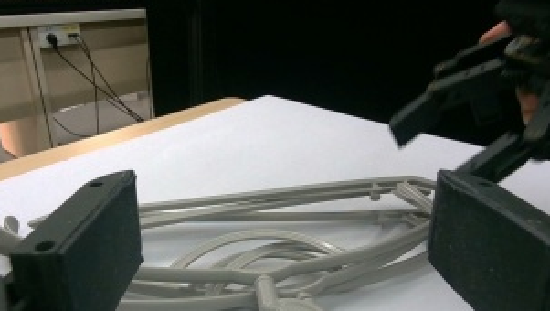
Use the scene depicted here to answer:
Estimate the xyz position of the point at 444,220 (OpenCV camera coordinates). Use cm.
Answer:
(4.1, 1.6, 9.7)

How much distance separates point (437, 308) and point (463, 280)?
0.706 feet

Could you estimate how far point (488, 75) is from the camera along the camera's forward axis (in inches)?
10.85

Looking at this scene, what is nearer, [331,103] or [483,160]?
[483,160]

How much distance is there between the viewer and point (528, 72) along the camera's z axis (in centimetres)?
26.0

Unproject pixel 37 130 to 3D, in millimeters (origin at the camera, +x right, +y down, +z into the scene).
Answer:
(-1019, -106, 1636)

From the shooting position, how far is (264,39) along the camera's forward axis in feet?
4.461

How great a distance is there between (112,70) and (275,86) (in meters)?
0.861

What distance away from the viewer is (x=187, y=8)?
149.7 cm

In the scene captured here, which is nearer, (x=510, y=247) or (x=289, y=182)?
(x=510, y=247)

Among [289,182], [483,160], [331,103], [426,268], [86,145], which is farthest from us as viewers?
[331,103]

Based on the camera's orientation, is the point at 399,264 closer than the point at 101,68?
Yes

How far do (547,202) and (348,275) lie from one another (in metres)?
0.274

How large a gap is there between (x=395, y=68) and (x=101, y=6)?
93.0cm

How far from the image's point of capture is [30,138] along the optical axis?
67.33 inches

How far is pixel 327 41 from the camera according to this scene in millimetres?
1201

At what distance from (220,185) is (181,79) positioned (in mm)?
1260

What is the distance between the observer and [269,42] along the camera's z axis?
134.9cm

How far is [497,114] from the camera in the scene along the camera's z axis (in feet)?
0.970

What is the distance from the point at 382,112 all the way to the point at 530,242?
1.114 metres

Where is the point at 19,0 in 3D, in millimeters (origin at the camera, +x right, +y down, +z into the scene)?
(-707, -428, 1055)

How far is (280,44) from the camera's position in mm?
1319

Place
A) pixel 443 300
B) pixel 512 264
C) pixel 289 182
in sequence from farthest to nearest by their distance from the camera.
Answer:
1. pixel 289 182
2. pixel 443 300
3. pixel 512 264
